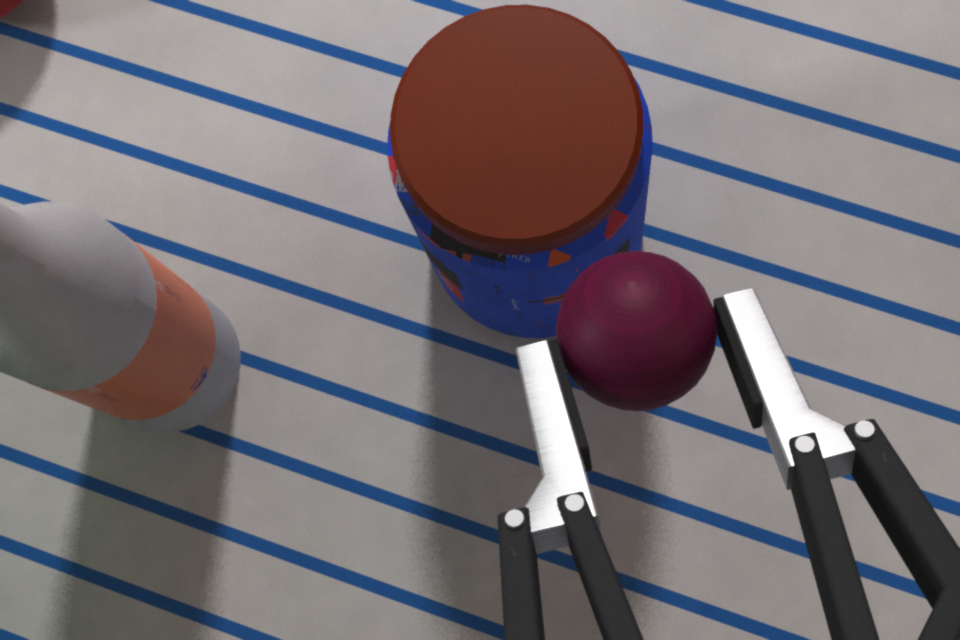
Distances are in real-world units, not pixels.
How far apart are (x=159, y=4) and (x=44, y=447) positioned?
20.1cm

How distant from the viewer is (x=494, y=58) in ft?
1.500

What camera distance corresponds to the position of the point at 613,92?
452mm

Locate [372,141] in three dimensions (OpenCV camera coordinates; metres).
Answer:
(-0.046, -0.077, 0.609)

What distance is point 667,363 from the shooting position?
36.1 centimetres

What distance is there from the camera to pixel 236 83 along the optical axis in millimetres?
619

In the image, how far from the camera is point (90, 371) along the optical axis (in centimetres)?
46.2

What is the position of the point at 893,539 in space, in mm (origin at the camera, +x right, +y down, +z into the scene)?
(100, 53, 341)

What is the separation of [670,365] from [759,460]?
0.220 meters

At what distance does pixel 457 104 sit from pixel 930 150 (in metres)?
0.235

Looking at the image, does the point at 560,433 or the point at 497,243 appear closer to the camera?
the point at 560,433

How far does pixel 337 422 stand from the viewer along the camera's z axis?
1.921 feet

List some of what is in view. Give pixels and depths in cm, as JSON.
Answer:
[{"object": "ball", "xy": [636, 331], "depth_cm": 35.9}]

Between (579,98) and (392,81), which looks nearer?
(579,98)

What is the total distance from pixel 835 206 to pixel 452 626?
0.762ft

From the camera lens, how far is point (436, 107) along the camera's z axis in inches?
17.93

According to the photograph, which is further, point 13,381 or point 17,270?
point 13,381

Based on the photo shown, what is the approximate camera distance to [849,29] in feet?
1.970
